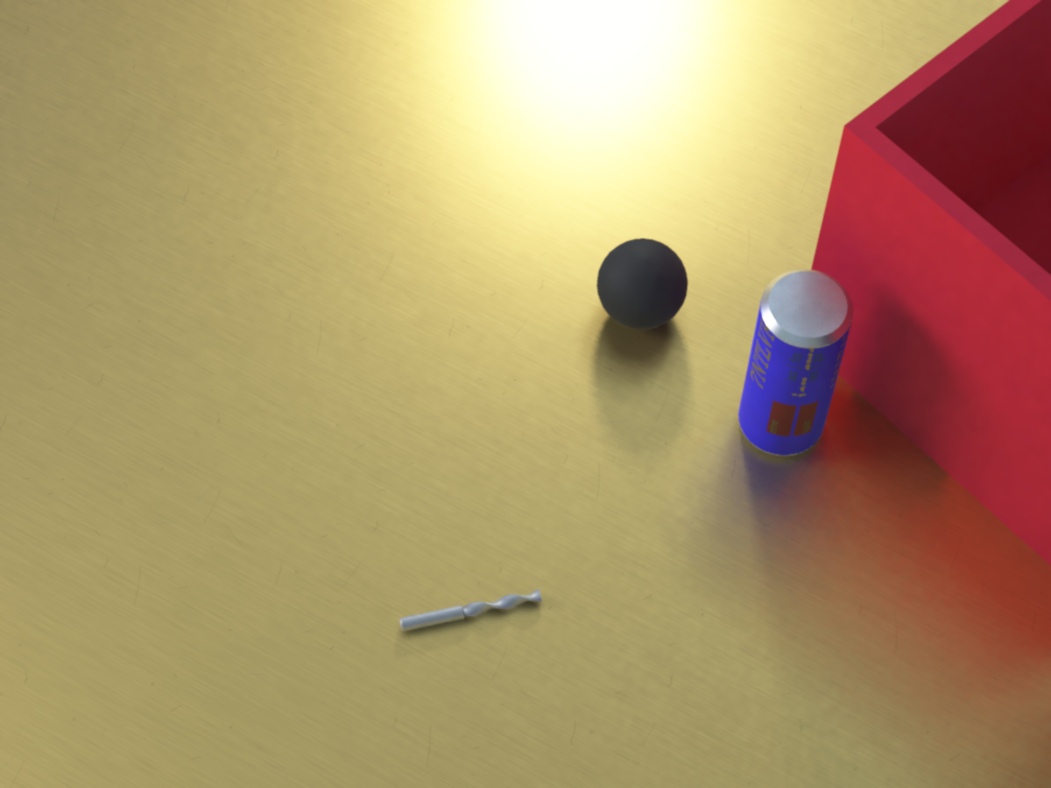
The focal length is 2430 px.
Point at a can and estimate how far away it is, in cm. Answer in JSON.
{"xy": [794, 361], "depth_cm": 138.6}
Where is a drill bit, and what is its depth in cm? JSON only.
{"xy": [464, 611], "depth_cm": 141.9}
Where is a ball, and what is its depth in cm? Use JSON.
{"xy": [642, 284], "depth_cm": 148.4}
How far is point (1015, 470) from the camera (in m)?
1.417
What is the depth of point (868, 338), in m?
1.459
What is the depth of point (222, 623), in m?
1.418
